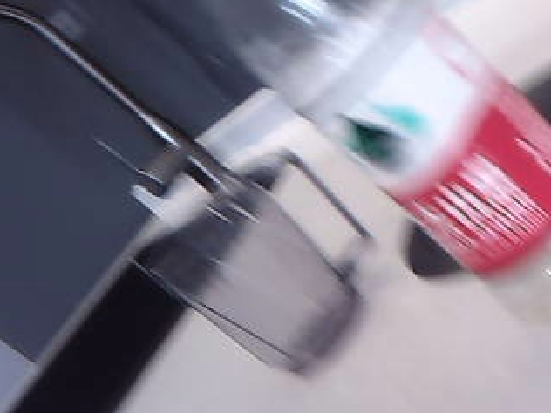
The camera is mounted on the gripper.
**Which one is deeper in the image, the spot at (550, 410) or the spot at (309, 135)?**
The spot at (309, 135).

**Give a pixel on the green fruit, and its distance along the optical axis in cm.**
This image doesn't seem to have a green fruit in it.

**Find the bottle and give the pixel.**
(412, 110)

